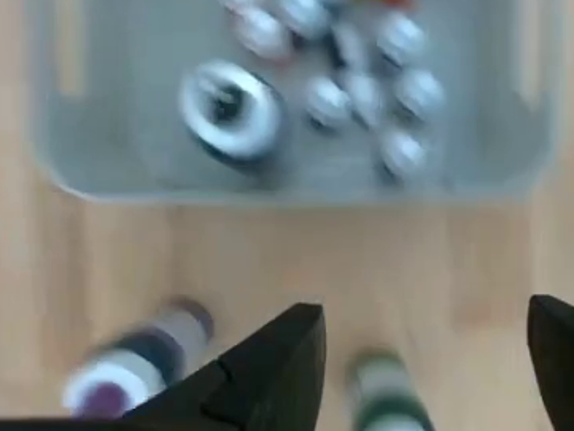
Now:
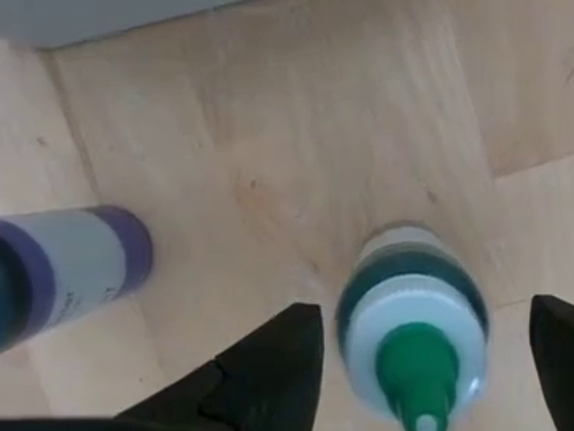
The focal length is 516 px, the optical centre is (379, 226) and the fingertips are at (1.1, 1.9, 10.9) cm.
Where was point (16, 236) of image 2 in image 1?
[164, 336]
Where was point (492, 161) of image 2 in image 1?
[453, 317]
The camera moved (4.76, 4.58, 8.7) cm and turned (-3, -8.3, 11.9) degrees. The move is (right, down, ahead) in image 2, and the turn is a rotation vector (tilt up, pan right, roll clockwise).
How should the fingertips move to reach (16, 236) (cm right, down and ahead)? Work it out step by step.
In image 1: (164, 336)
Lens distortion: small
With the camera's turn undone = (164, 336) rotated by (3, 8.3, -11.9) degrees = (271, 336)
Shift in x = 271 - 16 = 255 px
Pixels from centre = 271 - 379 = -108 px
Depth = (focal length * move right - pixels from centre * move ahead) / shift = (516 * 4.76 - (-108) * 8.7) / 255 = (2456.16 - (-939.6)) / 255 = 3395.76 / 255 = 13.3 cm
Right of the camera = (x - centre x) * depth / focal length = (16 - 379) * 13.3 / 516 = -9.4 cm
Down from the camera = (y - centre y) * depth / focal length = (236 - 226) * 13.3 / 516 = 0.3 cm
Offset = (right, down, depth) - fingertips = (-9.4, 0.3, 13.3) - (1.1, 1.9, 10.9) = (-10.5, -1.6, 2.4) cm
Between the fingers? no
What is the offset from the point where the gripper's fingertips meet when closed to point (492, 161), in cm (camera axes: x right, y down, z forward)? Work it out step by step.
In image 1: (453, 317)
Lens distortion: small
With the camera's turn undone = (453, 317) rotated by (3, 8.3, -11.9) degrees = (545, 267)
Shift in y = 267 - 161 = 106 px
Pixels from centre = 267 - 226 = 41 px
Depth = (focal length * move down - pixels from centre * move ahead) / shift = (516 * 4.58 - 41 * 8.7) / 106 = (2363.28 - 356.7) / 106 = 2006.58 / 106 = 18.9 cm
Right of the camera = (x - centre x) * depth / focal length = (492 - 379) * 18.9 / 516 = 4.1 cm
Down from the camera = (y - centre y) * depth / focal length = (161 - 226) * 18.9 / 516 = -2.4 cm
Offset = (right, down, depth) - fingertips = (4.1, -2.4, 18.9) - (1.1, 1.9, 10.9) = (3.0, -4.3, 8.0) cm
Between the fingers? no
